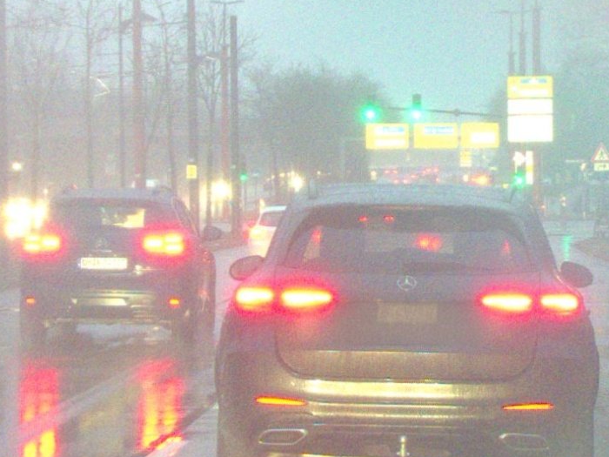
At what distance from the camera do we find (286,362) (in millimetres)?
13677

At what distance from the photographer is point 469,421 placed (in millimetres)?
13622

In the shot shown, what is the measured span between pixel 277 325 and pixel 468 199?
41.5 inches

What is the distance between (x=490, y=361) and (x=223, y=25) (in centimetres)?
196

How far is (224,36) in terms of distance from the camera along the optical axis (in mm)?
13636

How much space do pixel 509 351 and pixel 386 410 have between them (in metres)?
0.63

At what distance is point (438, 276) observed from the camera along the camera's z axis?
13670 mm

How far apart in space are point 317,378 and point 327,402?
0.40 feet

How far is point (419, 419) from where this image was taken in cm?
1365

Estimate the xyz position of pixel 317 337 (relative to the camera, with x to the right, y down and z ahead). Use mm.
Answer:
(61, 497, 13697)

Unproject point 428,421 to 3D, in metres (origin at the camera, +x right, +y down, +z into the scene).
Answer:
(0.57, 0.88, 13.64)

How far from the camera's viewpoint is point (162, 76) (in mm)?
13668

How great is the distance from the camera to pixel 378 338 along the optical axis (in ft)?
44.9

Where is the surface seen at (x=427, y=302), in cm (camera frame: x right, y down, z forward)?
(57, 34, 1369)

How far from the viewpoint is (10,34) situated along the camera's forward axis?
51922 mm

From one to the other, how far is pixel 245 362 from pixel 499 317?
118 centimetres

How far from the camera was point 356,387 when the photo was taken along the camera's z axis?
1374 centimetres
